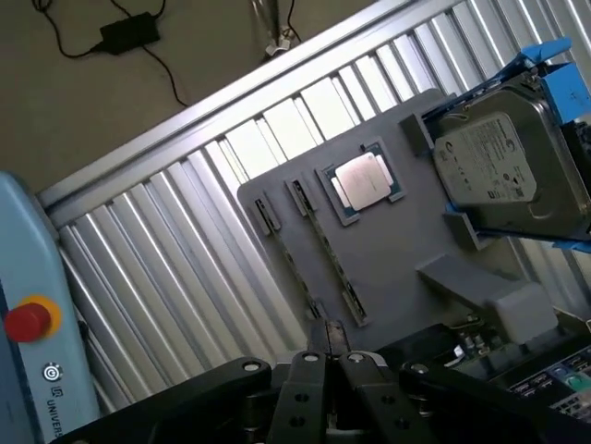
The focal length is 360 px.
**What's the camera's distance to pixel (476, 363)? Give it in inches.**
14.0

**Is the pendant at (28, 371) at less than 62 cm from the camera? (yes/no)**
Yes

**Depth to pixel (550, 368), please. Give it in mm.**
331

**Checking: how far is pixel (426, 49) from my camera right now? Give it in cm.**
33.3

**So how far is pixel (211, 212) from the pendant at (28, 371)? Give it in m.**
0.202

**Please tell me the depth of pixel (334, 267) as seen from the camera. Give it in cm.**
33.6

